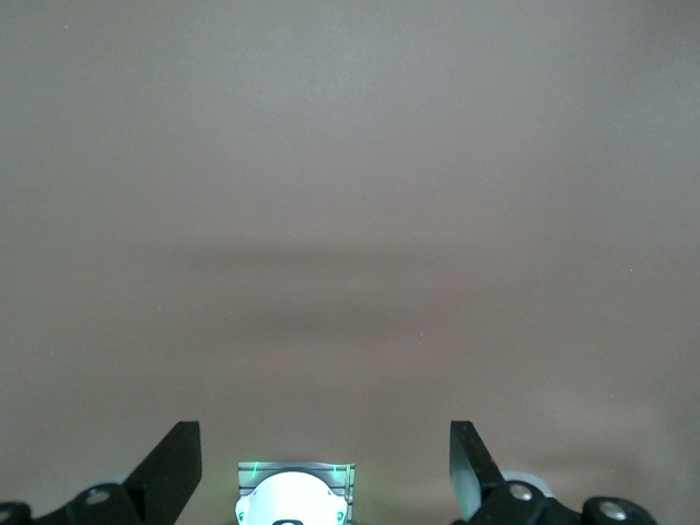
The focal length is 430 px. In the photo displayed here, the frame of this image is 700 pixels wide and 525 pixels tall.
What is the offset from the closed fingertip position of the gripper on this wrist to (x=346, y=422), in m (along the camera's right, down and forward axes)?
(-0.002, 0.194, 0.533)

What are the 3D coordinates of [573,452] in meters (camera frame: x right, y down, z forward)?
(0.391, 0.329, 0.747)

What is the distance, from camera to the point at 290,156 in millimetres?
572

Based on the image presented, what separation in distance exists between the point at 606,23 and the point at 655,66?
93mm

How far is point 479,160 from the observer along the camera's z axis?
591 mm

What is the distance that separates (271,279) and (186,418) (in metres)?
0.274

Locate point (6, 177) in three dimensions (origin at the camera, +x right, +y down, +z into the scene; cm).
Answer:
(-45.7, -11.8, 55.3)

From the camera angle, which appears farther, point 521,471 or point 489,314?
point 521,471

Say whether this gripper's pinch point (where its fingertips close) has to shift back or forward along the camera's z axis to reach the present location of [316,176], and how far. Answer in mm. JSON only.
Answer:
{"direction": "forward", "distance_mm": 418}

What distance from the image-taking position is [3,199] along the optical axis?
561 millimetres

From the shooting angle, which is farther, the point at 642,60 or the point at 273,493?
the point at 273,493

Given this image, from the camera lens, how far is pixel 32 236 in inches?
22.73

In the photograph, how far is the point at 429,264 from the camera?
0.630 metres

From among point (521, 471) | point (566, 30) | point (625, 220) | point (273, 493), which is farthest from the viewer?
point (521, 471)

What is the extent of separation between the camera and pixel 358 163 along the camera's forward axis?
58.1 centimetres

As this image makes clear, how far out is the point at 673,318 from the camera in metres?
0.683

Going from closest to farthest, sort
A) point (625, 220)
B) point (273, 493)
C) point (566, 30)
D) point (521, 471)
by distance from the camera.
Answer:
point (566, 30)
point (625, 220)
point (273, 493)
point (521, 471)

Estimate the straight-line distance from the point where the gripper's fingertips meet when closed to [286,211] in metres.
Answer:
0.459

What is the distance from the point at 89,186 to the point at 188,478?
0.548 m

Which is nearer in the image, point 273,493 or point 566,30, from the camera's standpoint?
point 566,30

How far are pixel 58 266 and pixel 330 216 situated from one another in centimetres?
39.0

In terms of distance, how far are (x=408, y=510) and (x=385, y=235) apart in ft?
1.662

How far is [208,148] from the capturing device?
1.842 feet

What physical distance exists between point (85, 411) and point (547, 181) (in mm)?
783

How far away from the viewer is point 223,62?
1.751ft

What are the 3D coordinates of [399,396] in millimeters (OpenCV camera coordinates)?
(75, 210, 690)

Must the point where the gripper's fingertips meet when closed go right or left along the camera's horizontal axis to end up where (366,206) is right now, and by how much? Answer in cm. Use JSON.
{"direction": "right", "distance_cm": 2.9}
